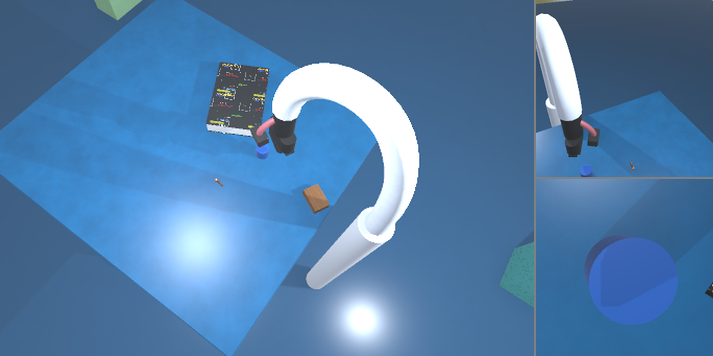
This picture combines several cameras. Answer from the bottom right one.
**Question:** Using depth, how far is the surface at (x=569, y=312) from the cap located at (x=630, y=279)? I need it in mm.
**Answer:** 47 millimetres

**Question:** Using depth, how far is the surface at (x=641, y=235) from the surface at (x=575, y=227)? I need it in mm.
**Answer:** 34 millimetres

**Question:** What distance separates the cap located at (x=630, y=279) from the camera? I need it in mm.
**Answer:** 110 millimetres

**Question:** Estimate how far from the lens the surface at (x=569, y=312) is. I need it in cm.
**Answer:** 13.9 centimetres

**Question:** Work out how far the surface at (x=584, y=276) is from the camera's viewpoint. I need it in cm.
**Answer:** 13.7 centimetres

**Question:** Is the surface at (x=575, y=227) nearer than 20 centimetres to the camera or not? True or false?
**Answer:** true

